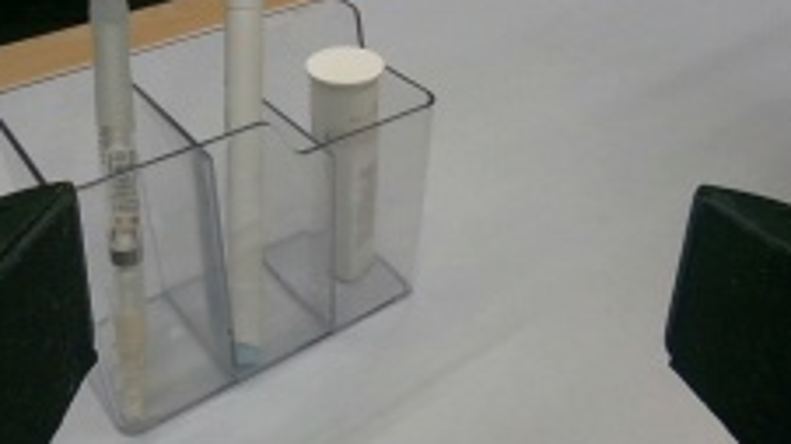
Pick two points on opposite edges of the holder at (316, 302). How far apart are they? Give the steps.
Actual size ≈ 11.4 cm
Edges: (186, 40), (304, 347)
Apparent size = √((304 − 186)² + (347 − 40)²) = 329 px
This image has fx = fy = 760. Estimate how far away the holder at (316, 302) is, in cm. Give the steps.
Depth = focal length × actual size / apparent size = 760 × 11.4 / 329 = 26.3 cm
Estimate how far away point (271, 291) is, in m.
0.251
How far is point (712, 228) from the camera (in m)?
0.090
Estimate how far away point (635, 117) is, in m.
0.405
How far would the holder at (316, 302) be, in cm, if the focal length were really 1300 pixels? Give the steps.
Depth = focal length × actual size / apparent size = 1300 × 11.4 / 329 = 45.0 cm
